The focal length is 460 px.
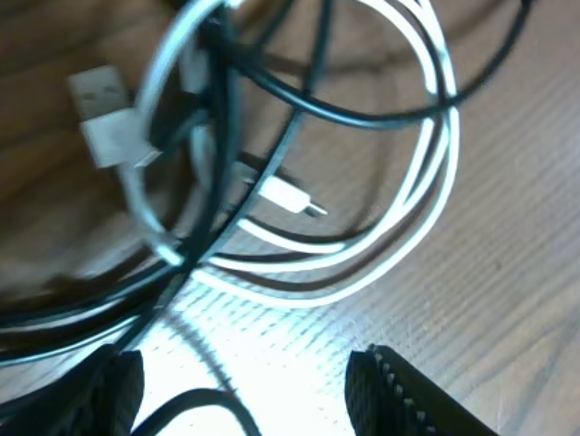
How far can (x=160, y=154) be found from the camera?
0.427 feet

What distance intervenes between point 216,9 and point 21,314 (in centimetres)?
10.2

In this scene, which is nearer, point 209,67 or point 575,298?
point 209,67

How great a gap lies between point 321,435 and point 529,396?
4.28 inches

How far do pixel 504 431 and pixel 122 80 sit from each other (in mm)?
217

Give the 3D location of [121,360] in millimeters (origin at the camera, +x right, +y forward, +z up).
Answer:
(-35, 92, -29)

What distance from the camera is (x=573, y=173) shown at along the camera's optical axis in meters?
0.211

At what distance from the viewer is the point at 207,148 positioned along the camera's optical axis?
137 millimetres

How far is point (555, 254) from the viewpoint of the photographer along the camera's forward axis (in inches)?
8.41

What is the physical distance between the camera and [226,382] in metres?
0.154

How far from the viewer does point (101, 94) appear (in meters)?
0.123

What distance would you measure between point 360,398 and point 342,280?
6.9 cm

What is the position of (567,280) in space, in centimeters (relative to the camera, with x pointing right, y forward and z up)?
(12.5, 22.0, -2.8)

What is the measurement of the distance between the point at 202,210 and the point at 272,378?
0.067 meters

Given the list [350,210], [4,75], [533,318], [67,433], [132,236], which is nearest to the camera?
[67,433]

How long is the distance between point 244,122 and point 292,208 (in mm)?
32

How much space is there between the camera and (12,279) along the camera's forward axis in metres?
0.121

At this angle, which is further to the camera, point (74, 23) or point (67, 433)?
point (74, 23)

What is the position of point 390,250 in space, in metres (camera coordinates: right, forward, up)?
(0.037, 0.175, -0.012)

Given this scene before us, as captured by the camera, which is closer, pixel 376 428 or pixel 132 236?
pixel 376 428

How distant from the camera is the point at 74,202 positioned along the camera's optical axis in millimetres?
125

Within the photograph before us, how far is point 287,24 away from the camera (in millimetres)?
144

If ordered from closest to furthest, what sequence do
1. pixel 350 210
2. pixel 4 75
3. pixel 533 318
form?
pixel 4 75 < pixel 350 210 < pixel 533 318
